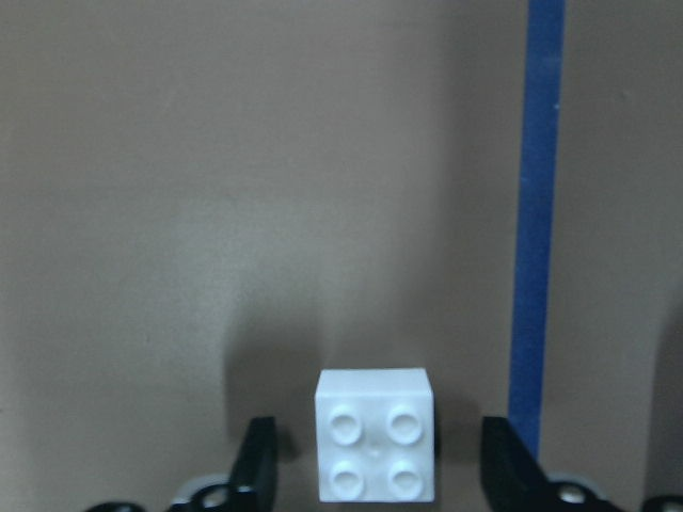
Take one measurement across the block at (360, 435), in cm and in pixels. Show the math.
True span ≈ 3.3 cm
Endpoints: (317, 436), (434, 435)
Span in pixels = sqrt((434 - 317)^2 + (436 - 435)^2) = 117 px
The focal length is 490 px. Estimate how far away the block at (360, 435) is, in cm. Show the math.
Depth = focal length * true span / span in pixels = 490 * 3.3 / 117 = 13.8 cm
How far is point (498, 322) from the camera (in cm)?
15.6
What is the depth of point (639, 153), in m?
0.148
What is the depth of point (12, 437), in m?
0.169
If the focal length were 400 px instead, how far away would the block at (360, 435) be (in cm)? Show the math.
Depth = focal length * true span / span in pixels = 400 * 3.3 / 117 = 11.3 cm
